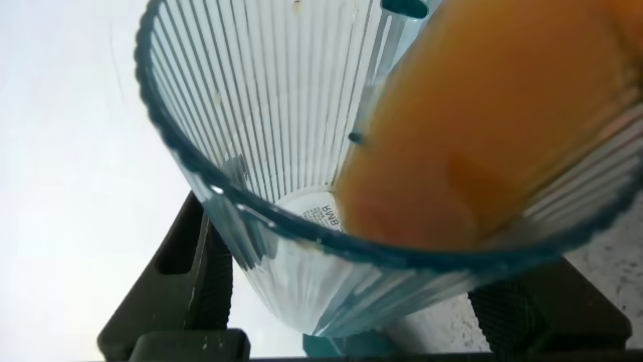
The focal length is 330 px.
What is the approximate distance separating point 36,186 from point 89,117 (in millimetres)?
107

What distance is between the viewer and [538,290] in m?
0.069

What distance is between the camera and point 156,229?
39.5 centimetres

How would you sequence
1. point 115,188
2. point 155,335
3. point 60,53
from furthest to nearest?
point 115,188 > point 60,53 > point 155,335

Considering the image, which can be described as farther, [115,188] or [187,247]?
[115,188]

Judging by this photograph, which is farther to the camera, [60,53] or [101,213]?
[101,213]

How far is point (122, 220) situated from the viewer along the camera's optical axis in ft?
1.269

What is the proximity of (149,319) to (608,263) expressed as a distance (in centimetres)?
20.3

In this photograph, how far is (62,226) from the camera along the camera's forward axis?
385mm

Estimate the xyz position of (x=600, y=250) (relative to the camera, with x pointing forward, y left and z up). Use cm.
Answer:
(16.3, -14.4, -3.6)

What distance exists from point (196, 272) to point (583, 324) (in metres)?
0.084

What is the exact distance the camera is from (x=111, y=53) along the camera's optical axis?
332 millimetres

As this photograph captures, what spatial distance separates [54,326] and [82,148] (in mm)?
251

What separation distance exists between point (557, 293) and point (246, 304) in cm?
39.1

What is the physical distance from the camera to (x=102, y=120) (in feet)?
1.152

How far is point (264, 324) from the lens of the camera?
0.422 m

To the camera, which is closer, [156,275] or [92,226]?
[156,275]

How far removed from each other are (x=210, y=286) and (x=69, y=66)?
36.9 cm

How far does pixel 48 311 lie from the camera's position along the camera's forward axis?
1.364 ft

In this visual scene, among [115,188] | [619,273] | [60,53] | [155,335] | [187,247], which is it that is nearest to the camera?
[155,335]

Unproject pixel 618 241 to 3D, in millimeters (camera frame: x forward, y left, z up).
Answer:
(156, -147, -30)

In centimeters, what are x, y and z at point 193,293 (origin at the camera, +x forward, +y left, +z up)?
(7.4, 2.8, -2.6)

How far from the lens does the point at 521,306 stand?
0.071 metres
